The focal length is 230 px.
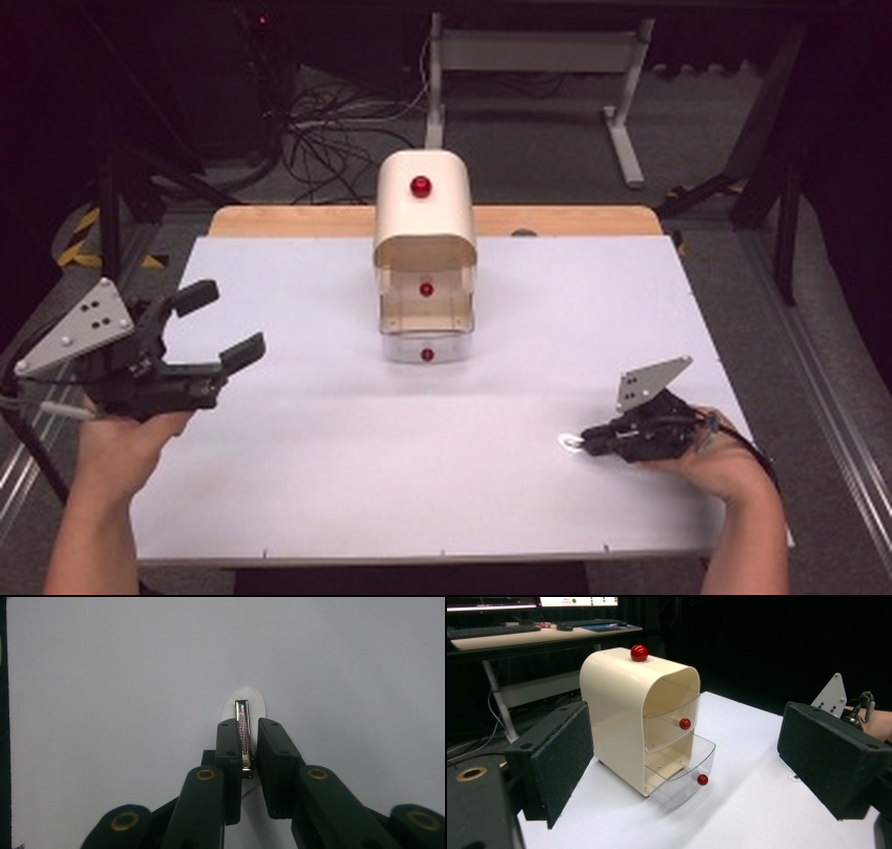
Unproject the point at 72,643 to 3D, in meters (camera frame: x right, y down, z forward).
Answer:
(-0.098, -0.052, 0.148)

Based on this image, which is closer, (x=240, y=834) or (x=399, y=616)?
(x=240, y=834)

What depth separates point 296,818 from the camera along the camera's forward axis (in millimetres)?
72

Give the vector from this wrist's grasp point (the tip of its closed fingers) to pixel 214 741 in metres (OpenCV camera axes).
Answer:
(-0.013, 0.003, 0.003)

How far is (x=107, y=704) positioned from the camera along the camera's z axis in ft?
0.421

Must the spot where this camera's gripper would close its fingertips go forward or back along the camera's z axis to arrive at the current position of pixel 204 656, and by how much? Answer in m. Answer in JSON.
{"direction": "forward", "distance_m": 0.023}

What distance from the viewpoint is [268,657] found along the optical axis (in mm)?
131

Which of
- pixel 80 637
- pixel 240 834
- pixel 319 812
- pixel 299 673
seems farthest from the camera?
pixel 80 637

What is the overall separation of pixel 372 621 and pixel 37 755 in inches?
8.01

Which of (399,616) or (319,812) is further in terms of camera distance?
(399,616)

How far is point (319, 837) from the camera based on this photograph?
57 millimetres

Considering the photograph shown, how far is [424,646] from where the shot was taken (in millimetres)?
125

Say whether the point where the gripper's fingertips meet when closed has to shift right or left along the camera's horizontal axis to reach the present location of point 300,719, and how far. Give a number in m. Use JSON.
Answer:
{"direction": "right", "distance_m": 0.031}

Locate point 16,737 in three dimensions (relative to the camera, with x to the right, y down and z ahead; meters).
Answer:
(-0.114, 0.008, 0.125)

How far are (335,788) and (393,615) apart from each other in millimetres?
131

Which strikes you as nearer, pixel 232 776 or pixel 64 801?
pixel 232 776

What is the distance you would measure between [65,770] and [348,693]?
0.152 metres

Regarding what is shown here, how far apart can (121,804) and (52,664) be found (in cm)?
10.1

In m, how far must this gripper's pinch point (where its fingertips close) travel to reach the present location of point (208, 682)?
0.037

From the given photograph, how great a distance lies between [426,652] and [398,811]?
115 mm

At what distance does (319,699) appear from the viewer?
0.119 metres

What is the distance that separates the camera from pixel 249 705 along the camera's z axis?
106 millimetres

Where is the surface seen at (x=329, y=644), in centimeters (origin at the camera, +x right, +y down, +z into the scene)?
(6.2, -4.5, 13.1)

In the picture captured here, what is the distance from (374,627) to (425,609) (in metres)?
0.032

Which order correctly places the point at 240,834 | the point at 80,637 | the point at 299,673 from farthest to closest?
the point at 80,637, the point at 299,673, the point at 240,834

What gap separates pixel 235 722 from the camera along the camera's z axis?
97 mm

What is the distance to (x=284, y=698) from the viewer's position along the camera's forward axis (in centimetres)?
12.1
